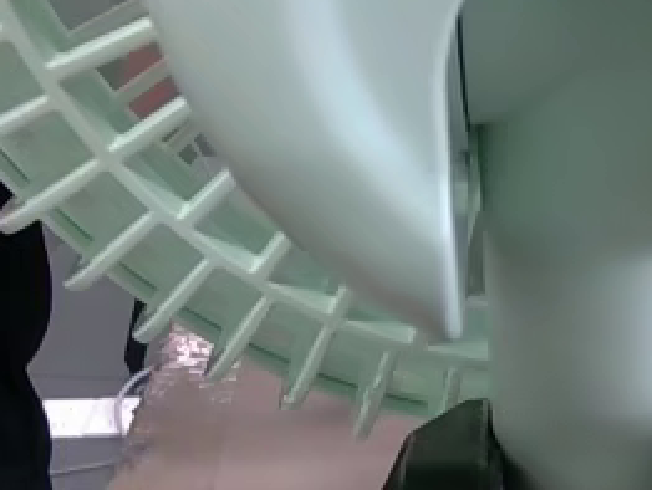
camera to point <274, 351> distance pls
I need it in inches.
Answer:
3.9 inches
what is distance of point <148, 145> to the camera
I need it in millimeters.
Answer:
95 millimeters
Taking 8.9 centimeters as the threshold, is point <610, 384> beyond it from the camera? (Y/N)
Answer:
N
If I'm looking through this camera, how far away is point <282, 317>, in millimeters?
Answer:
98 millimeters
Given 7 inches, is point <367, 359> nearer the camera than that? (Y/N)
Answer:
Y
